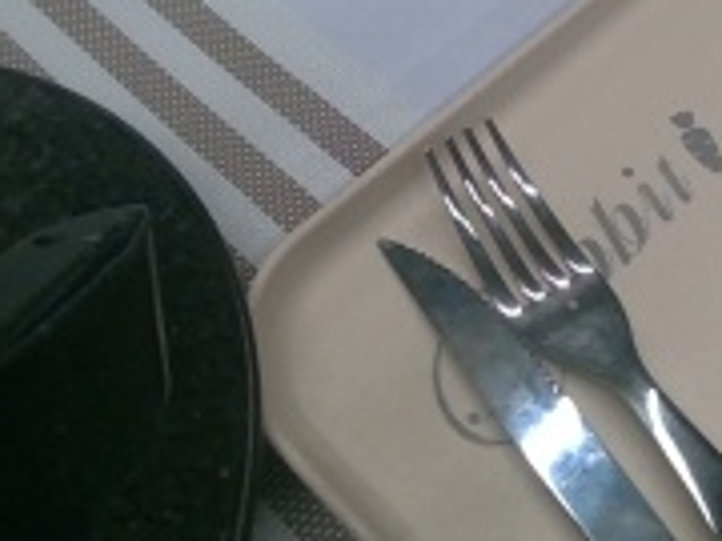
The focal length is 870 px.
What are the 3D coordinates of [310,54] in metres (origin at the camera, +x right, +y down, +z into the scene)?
(-0.014, -0.061, 0.244)

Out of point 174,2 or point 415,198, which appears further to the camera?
point 174,2

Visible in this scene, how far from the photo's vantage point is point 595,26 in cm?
23.0

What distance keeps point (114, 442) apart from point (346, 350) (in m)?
0.112

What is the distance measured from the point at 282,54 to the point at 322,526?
0.421 ft

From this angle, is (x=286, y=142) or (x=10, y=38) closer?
(x=286, y=142)

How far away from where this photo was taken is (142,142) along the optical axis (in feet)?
0.677

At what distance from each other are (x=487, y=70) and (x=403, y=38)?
0.088 ft

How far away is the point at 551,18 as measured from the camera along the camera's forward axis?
0.242 meters

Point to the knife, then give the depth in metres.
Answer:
[567,454], 0.180 metres

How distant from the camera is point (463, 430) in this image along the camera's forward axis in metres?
0.188

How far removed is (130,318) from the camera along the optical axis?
9.1cm

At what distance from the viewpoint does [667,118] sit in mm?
218

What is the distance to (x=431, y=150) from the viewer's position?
0.214 metres

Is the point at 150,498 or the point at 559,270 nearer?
the point at 150,498

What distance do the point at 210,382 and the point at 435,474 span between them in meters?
0.049

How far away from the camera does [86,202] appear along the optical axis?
20.6 centimetres

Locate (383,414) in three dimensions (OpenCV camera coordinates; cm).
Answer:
(0.5, 3.1, 19.1)
